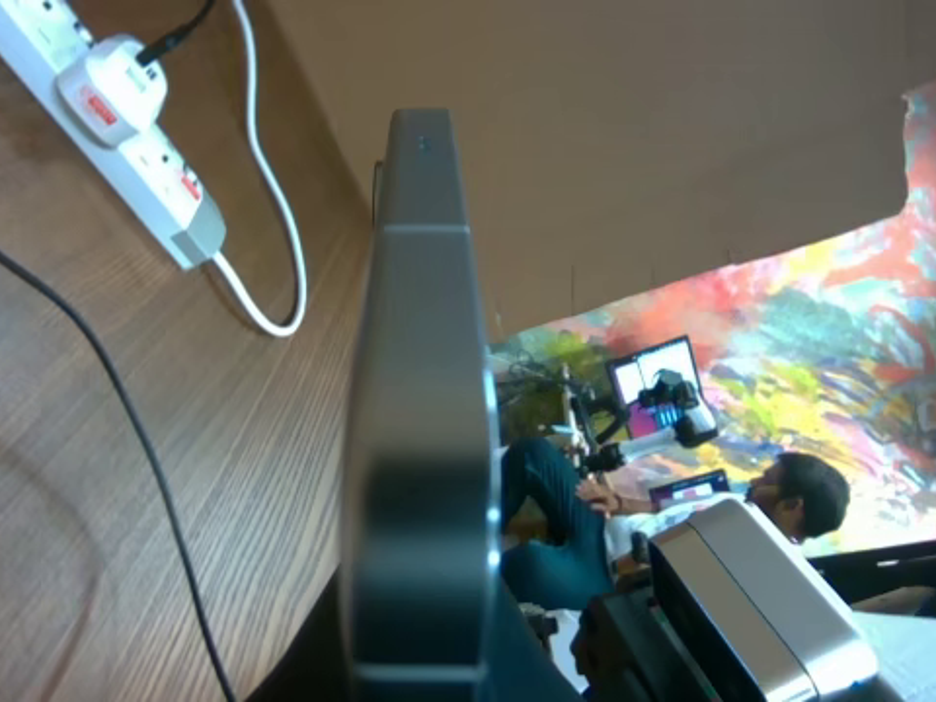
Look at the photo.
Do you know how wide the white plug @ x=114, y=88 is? It measures about 5.6 centimetres.
